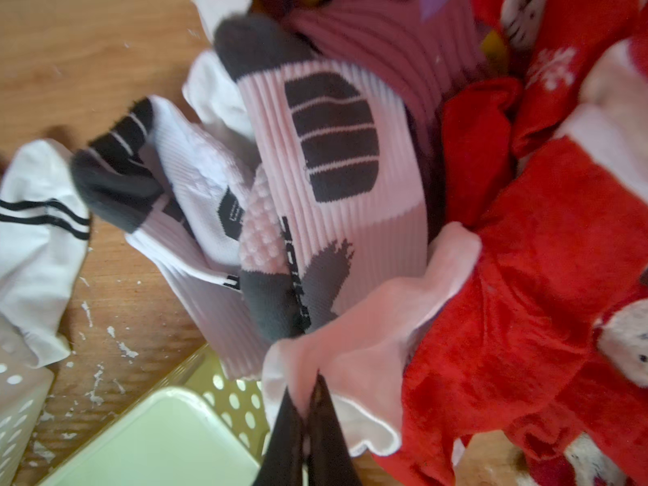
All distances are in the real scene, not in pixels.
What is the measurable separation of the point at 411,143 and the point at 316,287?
0.283 feet

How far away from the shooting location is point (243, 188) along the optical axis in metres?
0.149

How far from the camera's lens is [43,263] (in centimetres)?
19.9

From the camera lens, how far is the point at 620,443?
0.454ft

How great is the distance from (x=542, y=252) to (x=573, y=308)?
0.036 m

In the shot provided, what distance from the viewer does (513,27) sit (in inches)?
6.65

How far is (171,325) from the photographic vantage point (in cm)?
21.8

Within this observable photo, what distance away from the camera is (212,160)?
0.155 meters

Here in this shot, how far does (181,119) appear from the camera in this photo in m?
0.156

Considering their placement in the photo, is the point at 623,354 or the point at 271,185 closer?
the point at 271,185

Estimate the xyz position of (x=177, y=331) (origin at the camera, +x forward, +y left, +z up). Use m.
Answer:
(0.218, 0.121, -0.068)

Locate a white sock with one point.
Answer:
(367, 328)

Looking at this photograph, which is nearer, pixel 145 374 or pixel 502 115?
pixel 502 115

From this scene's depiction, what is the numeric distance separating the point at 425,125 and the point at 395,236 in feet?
0.208

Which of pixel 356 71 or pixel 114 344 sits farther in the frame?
pixel 114 344

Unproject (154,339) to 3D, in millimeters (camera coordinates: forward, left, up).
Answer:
(220, 142, -75)

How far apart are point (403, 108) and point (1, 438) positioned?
35.6 cm

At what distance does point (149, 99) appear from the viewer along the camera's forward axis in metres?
0.153
